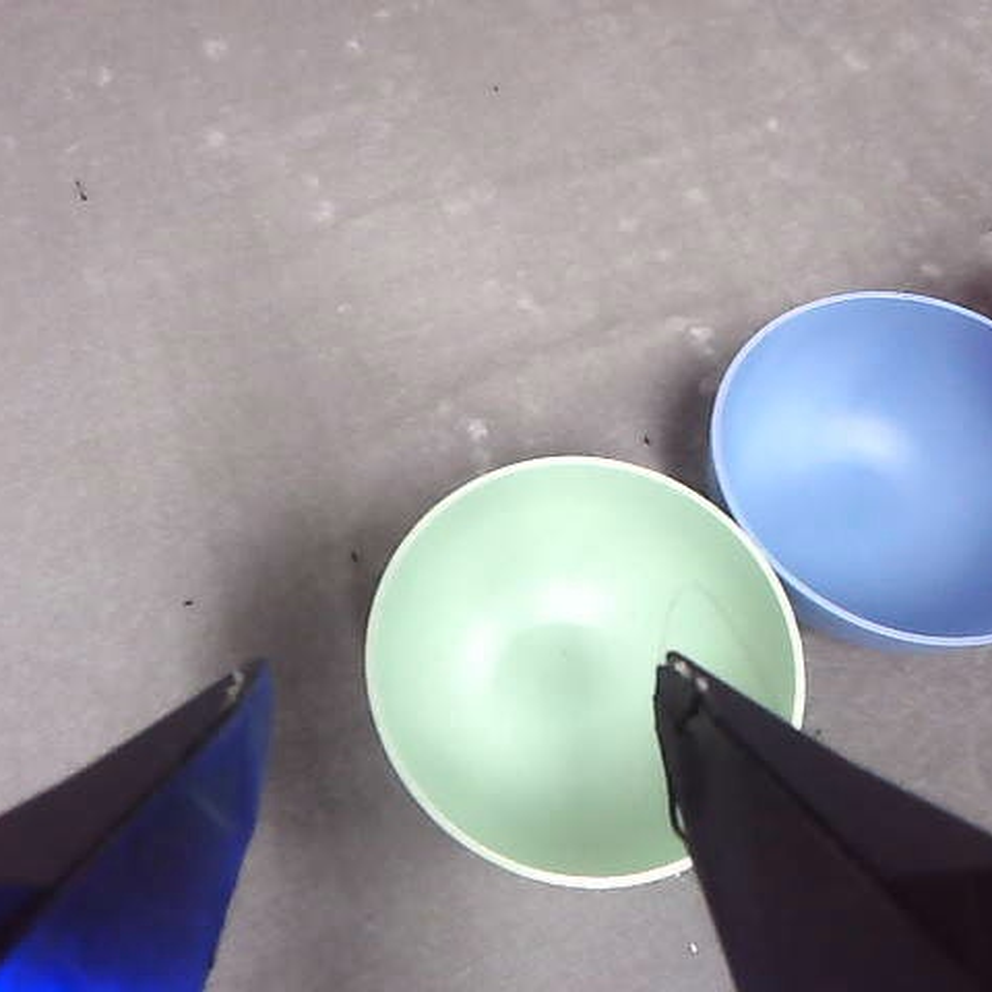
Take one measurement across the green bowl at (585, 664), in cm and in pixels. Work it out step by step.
Real size ≈ 15.2 cm
Edges: (445, 832), (706, 499)
Size in the image = sqrt((706 - 445)^2 + (832 - 499)^2) = 423 px
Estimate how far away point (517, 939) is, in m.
0.356
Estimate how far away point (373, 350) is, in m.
0.475
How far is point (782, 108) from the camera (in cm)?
54.9
